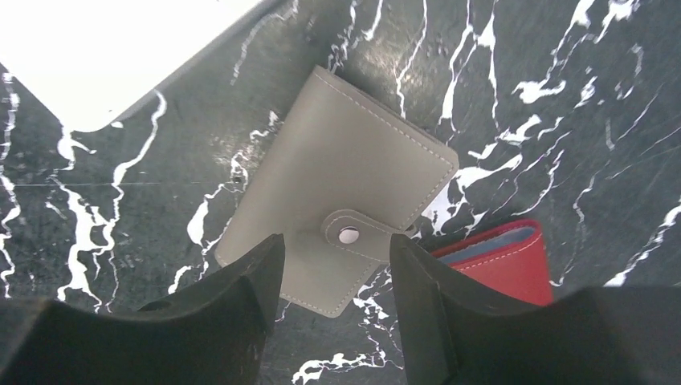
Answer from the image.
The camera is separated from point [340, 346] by 9 in.
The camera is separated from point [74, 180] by 7 in.
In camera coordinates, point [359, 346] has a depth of 9 in.
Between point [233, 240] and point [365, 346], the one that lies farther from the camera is point [365, 346].
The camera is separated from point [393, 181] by 6 in.
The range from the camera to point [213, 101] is 6 in.
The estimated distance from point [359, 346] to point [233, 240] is 4 in.
